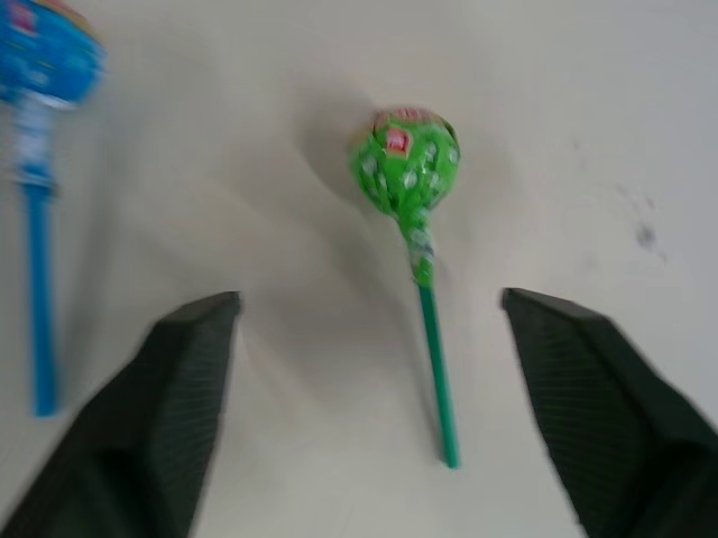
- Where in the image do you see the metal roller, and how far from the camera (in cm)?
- No metal roller visible.
- Give the pixel coordinates of a blue lollipop.
- column 46, row 55
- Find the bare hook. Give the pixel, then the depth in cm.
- Not visible.
- Find which of the spot at pixel column 654, row 197 and the spot at pixel column 72, row 306 lies farther from the camera.
- The spot at pixel column 654, row 197.
- Point to the green lollipop.
- column 404, row 169
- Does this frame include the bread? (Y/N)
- N.
